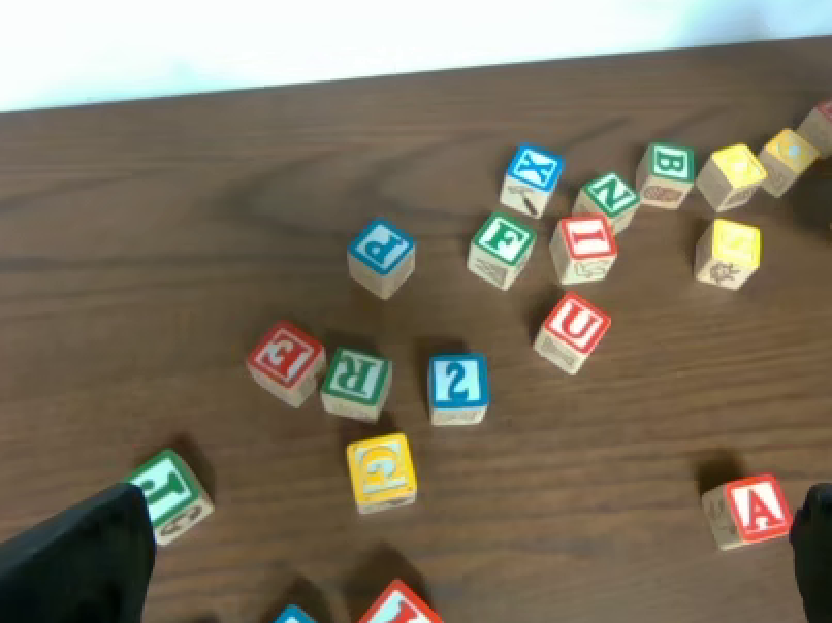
Moving from the red-edged block @ 285,362 to the yellow block @ 736,238, does the horizontal pixel coordinate increase?
yes

In image coordinates where y increases downward, which object has the bigger y value: the red-edged block @ 285,362 or the yellow block @ 736,238?
the red-edged block

Is the yellow block @ 736,238 lost if only the left half of the frame is kept?
yes

